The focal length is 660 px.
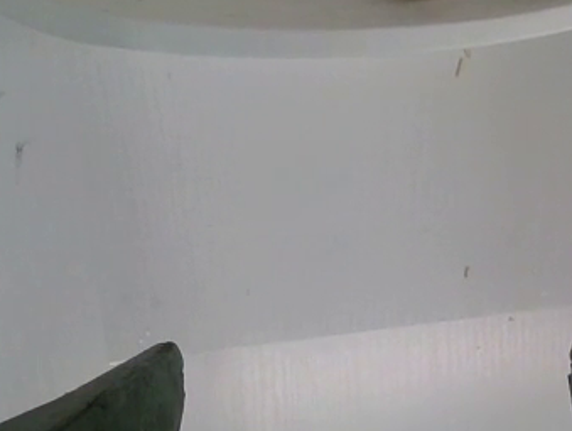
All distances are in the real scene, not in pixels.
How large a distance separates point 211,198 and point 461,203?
0.374 ft

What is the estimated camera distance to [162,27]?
0.198 m

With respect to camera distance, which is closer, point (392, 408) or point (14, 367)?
point (14, 367)

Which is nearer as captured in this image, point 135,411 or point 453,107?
point 135,411

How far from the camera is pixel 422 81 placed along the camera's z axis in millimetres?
292

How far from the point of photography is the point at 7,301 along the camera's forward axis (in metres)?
0.282

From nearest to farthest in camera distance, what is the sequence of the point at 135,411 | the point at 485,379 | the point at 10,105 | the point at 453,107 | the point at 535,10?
the point at 135,411
the point at 535,10
the point at 10,105
the point at 453,107
the point at 485,379

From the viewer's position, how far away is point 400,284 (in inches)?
12.06

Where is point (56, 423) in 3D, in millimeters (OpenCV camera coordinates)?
(-34, 32, 103)

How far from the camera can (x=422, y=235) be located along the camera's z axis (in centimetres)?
30.4

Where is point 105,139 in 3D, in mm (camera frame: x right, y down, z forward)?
(-70, -29, 277)

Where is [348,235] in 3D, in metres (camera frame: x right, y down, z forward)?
(0.029, 0.009, 0.298)

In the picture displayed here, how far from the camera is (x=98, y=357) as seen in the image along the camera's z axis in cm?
29.1

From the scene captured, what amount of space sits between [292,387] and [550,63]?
19.4 cm

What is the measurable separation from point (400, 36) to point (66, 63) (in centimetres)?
13.4

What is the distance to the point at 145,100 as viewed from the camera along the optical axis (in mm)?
277

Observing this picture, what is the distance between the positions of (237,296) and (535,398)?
168 mm

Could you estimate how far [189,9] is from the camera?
0.878 feet

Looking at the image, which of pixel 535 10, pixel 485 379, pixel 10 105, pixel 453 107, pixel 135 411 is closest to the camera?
pixel 135 411

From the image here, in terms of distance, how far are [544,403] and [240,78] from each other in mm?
225

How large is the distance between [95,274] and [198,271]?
0.136ft

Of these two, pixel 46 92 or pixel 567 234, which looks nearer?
pixel 46 92

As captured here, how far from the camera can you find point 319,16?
272 mm
